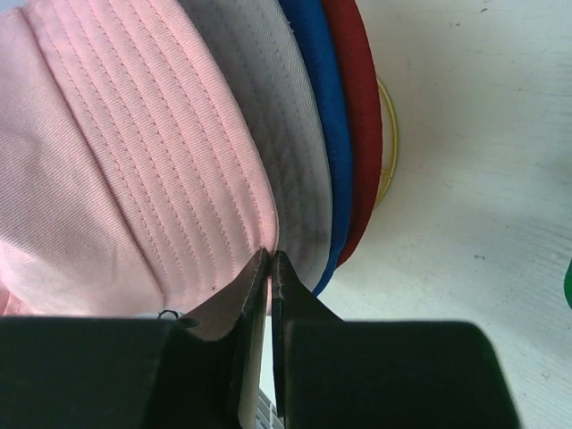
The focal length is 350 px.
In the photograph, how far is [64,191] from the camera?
133mm

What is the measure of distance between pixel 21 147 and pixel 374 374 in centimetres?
14.9

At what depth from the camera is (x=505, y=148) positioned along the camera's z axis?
0.664ft

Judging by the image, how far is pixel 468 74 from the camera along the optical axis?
210 millimetres

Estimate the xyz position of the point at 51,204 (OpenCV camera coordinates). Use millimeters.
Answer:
(-90, -6, 132)

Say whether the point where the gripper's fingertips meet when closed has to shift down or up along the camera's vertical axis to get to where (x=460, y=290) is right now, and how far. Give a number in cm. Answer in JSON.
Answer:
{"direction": "down", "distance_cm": 3.3}

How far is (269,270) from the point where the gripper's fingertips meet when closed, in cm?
2.2

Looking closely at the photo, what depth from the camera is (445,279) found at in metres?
0.251

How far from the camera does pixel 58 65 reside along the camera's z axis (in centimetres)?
12.9

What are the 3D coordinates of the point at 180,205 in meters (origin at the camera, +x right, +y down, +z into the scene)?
(-0.042, -0.006, 0.140)

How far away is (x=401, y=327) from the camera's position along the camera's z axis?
0.114 ft

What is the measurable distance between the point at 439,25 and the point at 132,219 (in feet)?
0.704

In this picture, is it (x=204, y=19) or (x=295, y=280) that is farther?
(x=204, y=19)

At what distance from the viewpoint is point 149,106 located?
0.130 metres

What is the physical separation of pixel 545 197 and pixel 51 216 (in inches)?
9.49

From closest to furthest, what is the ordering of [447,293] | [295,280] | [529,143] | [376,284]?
[295,280], [529,143], [447,293], [376,284]

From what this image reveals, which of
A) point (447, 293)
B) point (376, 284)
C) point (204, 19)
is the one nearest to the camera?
point (204, 19)

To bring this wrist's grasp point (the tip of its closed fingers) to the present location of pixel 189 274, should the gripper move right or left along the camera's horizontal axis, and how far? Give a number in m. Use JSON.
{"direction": "left", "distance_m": 0.036}

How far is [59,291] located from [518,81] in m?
0.253

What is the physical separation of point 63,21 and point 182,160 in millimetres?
67

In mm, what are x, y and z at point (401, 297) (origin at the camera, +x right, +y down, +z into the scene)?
(95, 63, 286)

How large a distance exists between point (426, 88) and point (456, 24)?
3.9 cm

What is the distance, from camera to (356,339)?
1.33 inches

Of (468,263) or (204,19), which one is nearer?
(204,19)

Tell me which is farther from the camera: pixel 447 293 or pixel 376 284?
pixel 376 284

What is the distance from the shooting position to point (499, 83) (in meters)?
0.198

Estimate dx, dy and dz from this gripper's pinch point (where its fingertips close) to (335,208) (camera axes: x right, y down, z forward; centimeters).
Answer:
(2.8, -2.2, 0.8)
